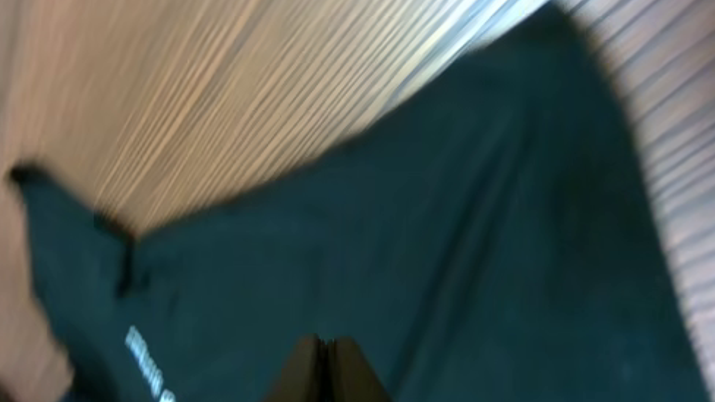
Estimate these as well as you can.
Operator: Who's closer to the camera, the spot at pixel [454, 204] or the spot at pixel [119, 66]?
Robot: The spot at pixel [454, 204]
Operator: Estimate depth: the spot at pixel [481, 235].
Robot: 238mm
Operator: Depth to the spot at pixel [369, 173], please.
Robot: 256mm
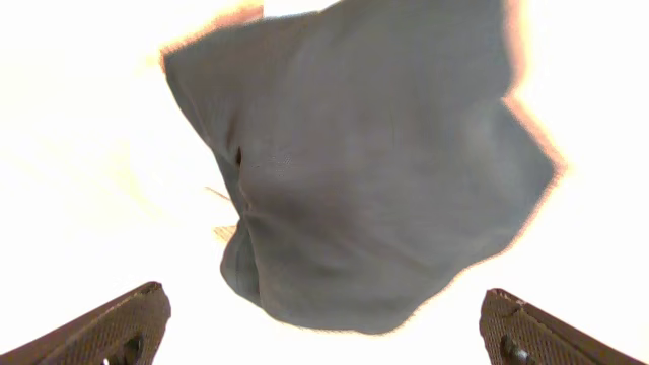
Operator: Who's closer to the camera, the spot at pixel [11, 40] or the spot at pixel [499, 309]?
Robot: The spot at pixel [499, 309]
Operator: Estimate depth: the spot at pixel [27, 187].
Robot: 284mm
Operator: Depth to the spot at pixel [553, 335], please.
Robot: 67mm
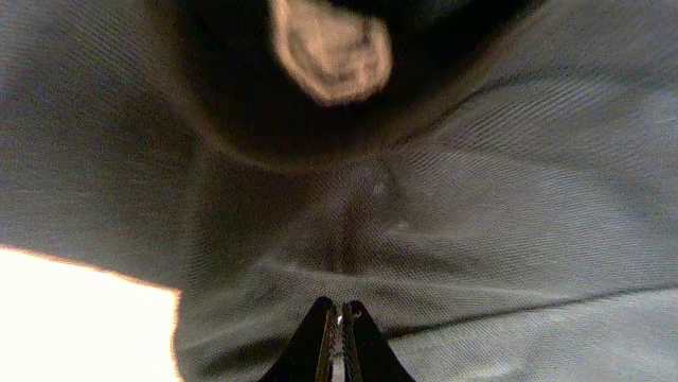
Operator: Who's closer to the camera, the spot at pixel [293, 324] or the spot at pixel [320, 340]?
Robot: The spot at pixel [320, 340]
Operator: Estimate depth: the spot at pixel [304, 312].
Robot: 119mm
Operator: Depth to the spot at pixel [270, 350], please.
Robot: 127mm
